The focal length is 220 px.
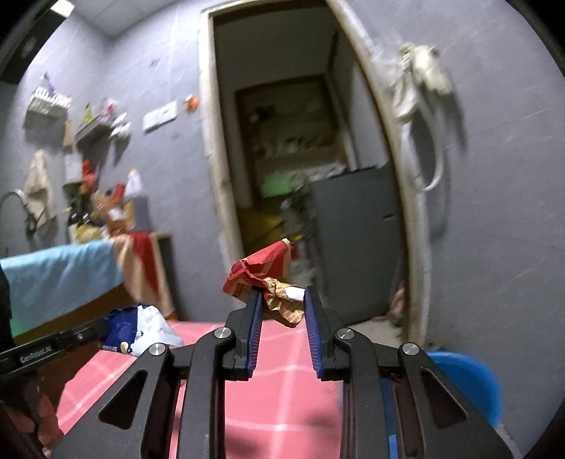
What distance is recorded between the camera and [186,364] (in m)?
0.063

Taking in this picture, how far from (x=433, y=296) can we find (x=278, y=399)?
2.682 feet

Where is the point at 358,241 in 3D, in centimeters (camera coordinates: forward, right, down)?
(108.6, 40.8, 3.3)

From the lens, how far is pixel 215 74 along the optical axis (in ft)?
2.463

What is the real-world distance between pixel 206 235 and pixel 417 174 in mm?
819

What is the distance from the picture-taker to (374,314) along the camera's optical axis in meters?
1.125

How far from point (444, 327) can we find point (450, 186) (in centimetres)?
60.0

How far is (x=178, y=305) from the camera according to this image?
2.632 ft

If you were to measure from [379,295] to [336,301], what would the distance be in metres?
0.253

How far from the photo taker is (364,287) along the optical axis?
3.625 feet

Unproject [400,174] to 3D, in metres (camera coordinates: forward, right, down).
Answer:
(0.731, 0.467, -0.237)

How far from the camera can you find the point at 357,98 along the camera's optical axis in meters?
1.301

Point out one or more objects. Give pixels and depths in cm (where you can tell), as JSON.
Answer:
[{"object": "blue bin", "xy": [469, 381]}, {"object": "blue bag", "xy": [141, 330], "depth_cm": 10.9}, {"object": "table", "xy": [282, 388], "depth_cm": 22.8}]

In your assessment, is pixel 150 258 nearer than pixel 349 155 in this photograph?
Yes

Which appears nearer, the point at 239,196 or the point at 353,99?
the point at 353,99

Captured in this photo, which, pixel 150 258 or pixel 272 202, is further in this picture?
pixel 272 202

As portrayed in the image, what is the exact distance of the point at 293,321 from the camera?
0.370ft

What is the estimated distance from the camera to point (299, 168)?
196.9cm
